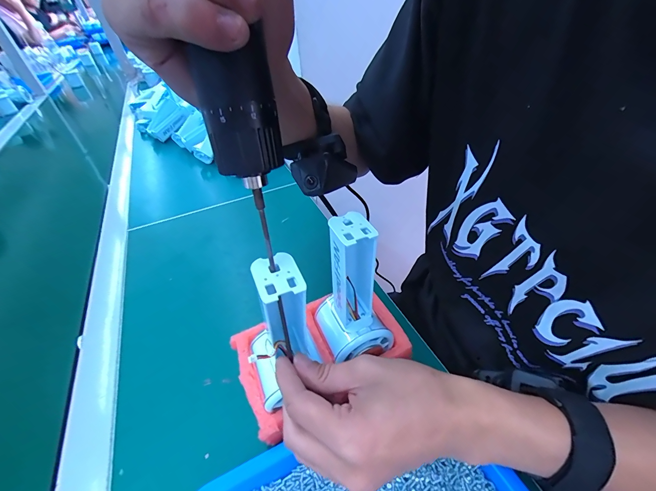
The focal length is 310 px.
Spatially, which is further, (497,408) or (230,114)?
(497,408)

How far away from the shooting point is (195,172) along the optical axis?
2.194ft

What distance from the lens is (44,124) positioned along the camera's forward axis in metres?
1.41

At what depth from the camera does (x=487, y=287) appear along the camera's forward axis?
0.29 m

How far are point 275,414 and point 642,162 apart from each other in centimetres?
27.6

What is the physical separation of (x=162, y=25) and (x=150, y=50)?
0.073 ft

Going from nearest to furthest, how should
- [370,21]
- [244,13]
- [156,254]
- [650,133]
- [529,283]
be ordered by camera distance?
1. [244,13]
2. [650,133]
3. [529,283]
4. [370,21]
5. [156,254]

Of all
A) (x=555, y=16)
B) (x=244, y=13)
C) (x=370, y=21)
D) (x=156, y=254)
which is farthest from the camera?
(x=156, y=254)

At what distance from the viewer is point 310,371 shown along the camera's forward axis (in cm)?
20.3

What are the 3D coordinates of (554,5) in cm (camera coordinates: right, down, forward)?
(12.6, -13.4, 17.1)

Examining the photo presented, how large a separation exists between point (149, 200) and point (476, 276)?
1.797 ft

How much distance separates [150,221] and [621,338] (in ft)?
1.91

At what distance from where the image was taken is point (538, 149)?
0.671ft

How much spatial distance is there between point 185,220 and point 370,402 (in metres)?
0.46

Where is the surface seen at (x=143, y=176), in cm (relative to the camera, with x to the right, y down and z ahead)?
(-39.3, -14.6, 65.5)

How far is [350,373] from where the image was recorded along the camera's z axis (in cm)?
19.4

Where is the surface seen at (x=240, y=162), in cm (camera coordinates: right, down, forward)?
(-4.0, -3.8, 14.0)

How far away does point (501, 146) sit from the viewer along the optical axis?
0.23m

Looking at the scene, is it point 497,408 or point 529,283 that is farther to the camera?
point 529,283

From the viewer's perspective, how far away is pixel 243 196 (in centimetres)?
55.4

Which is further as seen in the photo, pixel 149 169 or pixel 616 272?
pixel 149 169

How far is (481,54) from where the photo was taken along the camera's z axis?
0.705ft

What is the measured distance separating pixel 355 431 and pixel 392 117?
256 mm
